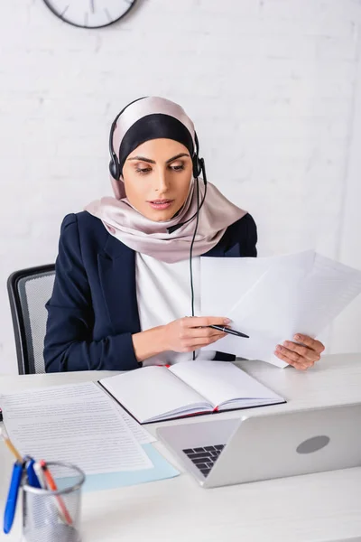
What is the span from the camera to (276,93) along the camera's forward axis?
2492 millimetres

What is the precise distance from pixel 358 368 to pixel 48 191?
1368 mm

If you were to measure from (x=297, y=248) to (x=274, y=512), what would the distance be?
1.92 meters

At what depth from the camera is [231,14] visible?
238 centimetres

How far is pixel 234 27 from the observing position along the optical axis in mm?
2396

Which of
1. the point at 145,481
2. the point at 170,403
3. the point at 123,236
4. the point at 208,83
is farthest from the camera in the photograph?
the point at 208,83

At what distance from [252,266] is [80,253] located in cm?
47

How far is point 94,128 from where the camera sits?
7.63 ft

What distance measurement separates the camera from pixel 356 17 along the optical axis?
8.27ft

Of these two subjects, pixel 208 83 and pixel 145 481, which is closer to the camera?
pixel 145 481

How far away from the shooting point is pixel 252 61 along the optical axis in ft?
8.00

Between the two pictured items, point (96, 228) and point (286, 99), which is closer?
point (96, 228)

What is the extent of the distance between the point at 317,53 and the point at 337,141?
350 millimetres

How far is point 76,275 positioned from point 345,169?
1540 millimetres

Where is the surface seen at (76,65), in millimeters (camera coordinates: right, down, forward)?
(-365, -719, 2273)

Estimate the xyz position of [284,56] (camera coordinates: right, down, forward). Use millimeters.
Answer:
(397, -817, 2473)

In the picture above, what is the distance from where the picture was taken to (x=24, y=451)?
93 cm

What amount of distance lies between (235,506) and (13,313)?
2.89 ft

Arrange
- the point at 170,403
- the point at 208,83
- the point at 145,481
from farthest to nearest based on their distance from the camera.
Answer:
the point at 208,83 → the point at 170,403 → the point at 145,481

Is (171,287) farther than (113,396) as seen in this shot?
Yes

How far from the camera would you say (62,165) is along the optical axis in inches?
91.8

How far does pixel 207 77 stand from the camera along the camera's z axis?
240 centimetres

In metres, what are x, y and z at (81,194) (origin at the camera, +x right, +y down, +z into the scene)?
(-0.36, -0.28, 2.37)
